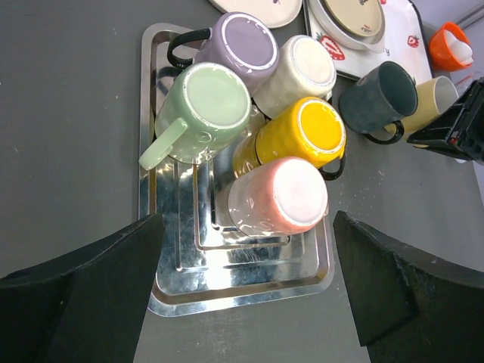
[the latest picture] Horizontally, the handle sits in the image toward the left.
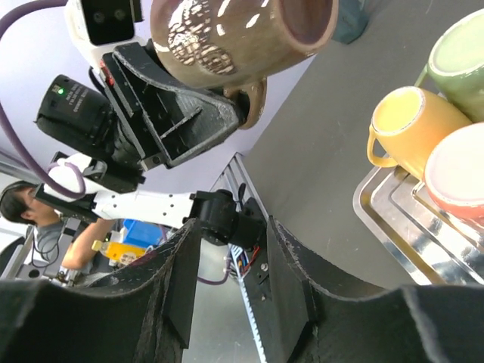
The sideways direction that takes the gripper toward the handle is right.
